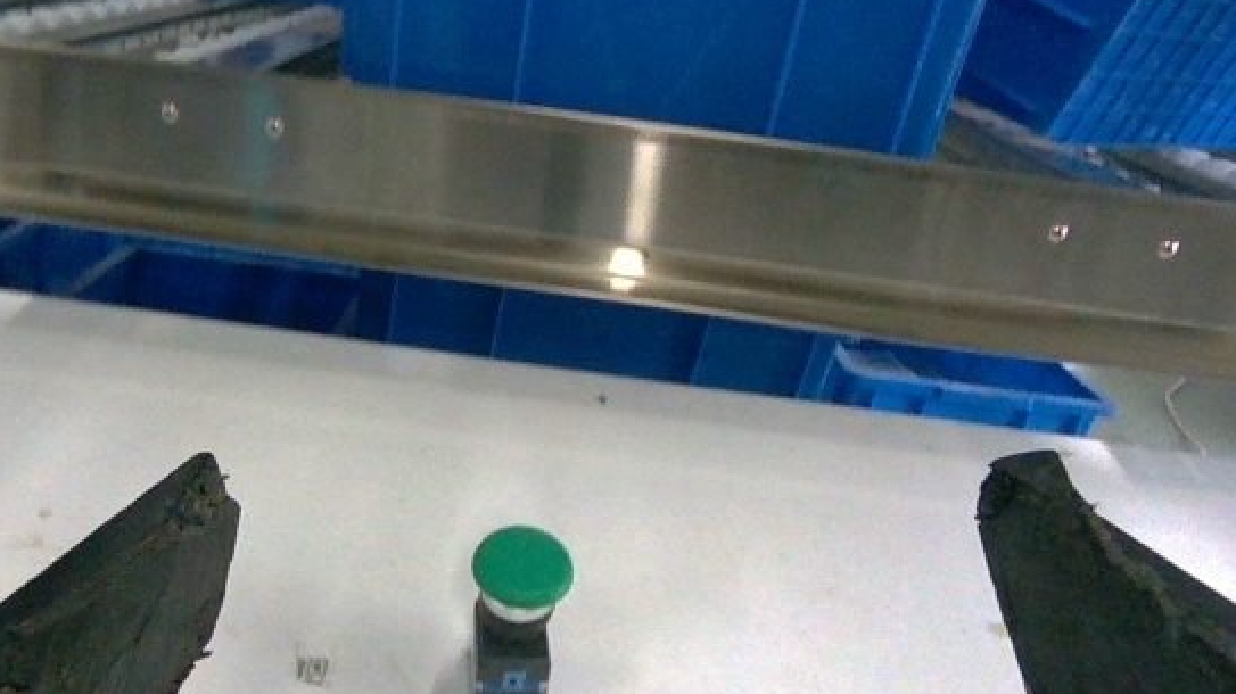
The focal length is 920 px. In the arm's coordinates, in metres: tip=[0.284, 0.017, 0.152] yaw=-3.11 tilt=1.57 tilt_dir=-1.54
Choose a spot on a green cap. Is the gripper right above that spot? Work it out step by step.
Green cap: at (520, 563)
Where the gripper would land: below the picture
Error right in the picture ≈ 0.005 m
Error up in the picture ≈ 0.166 m
Picture right, in the arm's axes = (cos(yaw), sin(yaw)) = (cos(-3.11), sin(-3.11)) = (-1.000, -0.032)
Picture up, in the arm's axes = (-sin(yaw), cos(yaw)) = (0.032, -1.000)
Move = error right × picture right + error up × picture up = 0.005 × (-1.000, -0.032) + 0.166 × (0.032, -1.000) = (0.000, -0.166) m
Goal = tip + move = (0.284, 0.017) + (0.000, -0.166) = (0.284, -0.149) m
Distance to move = √(0.000² + (-0.166)²) = 0.166 m
Lined up (within 0.02 m)? 0.166 ≥ 0.02, so no
